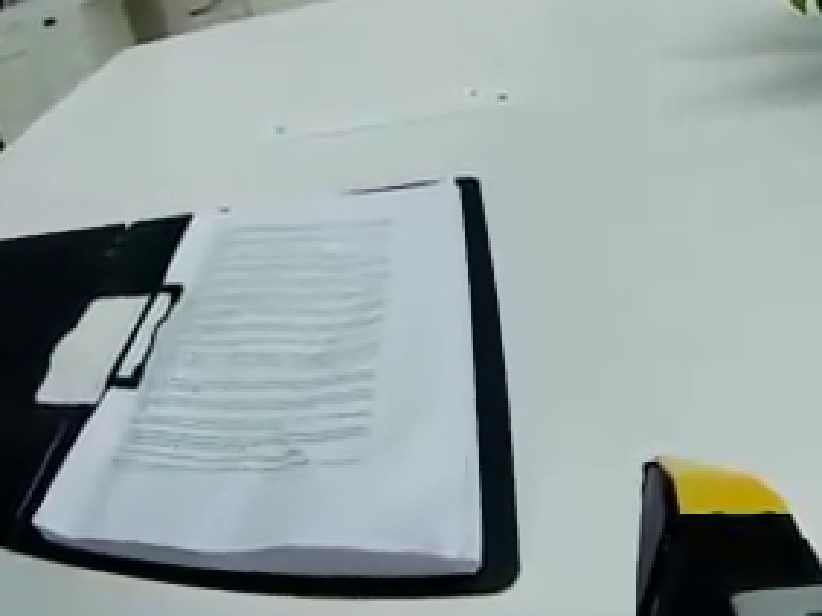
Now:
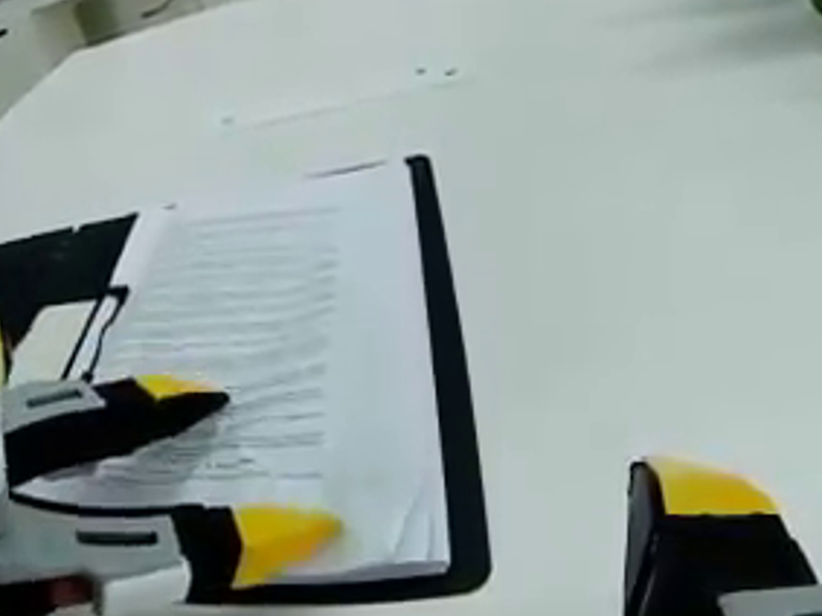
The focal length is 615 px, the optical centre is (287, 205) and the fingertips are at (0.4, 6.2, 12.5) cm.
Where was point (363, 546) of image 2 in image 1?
[400, 540]
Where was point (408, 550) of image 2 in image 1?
[442, 547]
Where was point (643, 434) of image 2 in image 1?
[667, 449]
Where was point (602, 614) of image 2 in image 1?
out of view
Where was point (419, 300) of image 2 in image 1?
[464, 313]
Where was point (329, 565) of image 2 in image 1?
[366, 557]
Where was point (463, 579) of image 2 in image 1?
[492, 580]
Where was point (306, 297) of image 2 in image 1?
[357, 305]
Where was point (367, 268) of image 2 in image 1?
[416, 281]
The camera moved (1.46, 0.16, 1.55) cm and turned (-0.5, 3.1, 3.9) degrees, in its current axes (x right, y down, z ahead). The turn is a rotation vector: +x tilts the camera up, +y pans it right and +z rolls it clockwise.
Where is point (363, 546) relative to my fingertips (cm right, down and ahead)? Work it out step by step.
Match in image 1: (400, 540)
Lens distortion: too large to triangulate
Depth ≈ 20.4 cm
Right of the camera ≈ 2.8 cm
Down from the camera ≈ 12.8 cm
Offset = (right, down, depth) - fingertips = (2.8, 12.8, 20.4) - (0.4, 6.2, 12.5) = (2.4, 6.6, 7.9) cm
Is that point where the fingertips would close? no
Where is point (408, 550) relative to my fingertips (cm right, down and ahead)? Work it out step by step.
Match in image 1: (442, 547)
Lens distortion: too large to triangulate
Depth ≈ 19.8 cm
Right of the camera ≈ 4.4 cm
Down from the camera ≈ 12.7 cm
Offset = (right, down, depth) - fingertips = (4.4, 12.7, 19.8) - (0.4, 6.2, 12.5) = (4.0, 6.5, 7.3) cm
Is that point where the fingertips would close? no
